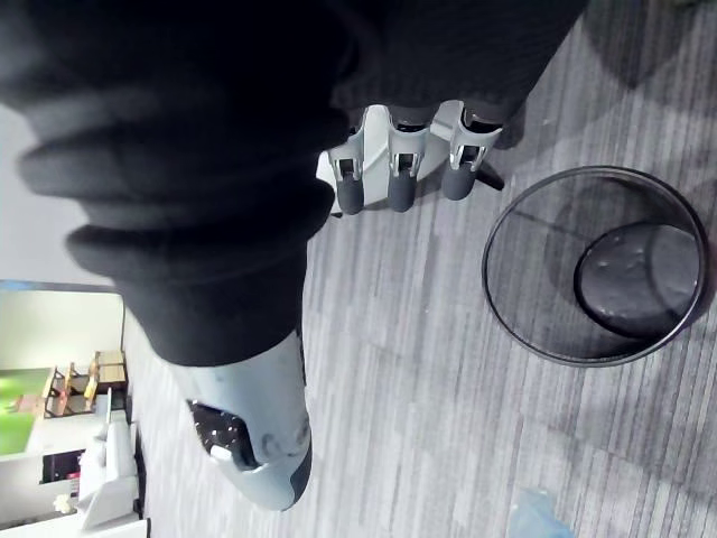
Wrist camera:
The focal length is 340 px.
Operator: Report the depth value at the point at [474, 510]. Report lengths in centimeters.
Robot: That's 67.3 centimeters.
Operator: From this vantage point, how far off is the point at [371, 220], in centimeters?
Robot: 103.7 centimeters.
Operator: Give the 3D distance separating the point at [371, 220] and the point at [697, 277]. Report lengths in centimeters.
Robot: Around 73.5 centimeters, point to point.
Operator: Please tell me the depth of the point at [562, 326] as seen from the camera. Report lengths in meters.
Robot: Its depth is about 0.578 meters.
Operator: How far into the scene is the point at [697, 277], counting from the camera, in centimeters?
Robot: Somewhere near 44.1 centimeters.
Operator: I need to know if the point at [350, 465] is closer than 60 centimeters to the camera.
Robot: no
